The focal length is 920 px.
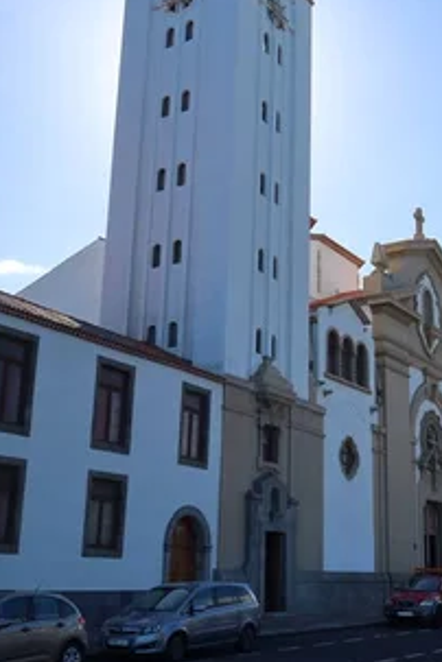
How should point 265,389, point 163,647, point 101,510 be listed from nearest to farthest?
point 163,647, point 101,510, point 265,389

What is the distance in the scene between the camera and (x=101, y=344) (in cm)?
2461

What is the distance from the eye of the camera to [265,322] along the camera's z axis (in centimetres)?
3284

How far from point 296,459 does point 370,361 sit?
802 cm

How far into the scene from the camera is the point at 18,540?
21813mm

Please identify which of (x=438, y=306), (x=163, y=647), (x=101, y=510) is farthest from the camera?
(x=438, y=306)

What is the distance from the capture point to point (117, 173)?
116 ft

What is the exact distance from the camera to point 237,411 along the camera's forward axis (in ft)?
98.5

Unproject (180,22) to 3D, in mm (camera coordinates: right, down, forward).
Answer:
(-1567, -12047, 35770)

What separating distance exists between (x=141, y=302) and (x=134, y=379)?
7762 mm

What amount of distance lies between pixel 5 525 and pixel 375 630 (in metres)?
13.2

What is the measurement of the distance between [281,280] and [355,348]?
20.3 feet

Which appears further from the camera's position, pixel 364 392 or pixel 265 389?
pixel 364 392

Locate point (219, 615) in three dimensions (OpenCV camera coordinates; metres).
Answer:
(0.00, 6.06, 19.91)

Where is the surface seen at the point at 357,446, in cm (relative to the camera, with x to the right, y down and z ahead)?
(563, 477, 3761)

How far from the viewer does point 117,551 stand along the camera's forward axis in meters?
24.6

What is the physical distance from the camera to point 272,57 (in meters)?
35.7

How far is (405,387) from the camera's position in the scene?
42323 mm

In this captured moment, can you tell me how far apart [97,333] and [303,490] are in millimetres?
11410

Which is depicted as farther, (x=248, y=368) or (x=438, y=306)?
(x=438, y=306)

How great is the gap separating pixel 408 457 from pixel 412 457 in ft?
1.67

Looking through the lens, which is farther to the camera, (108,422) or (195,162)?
(195,162)

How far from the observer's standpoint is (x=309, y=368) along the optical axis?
35.2 metres
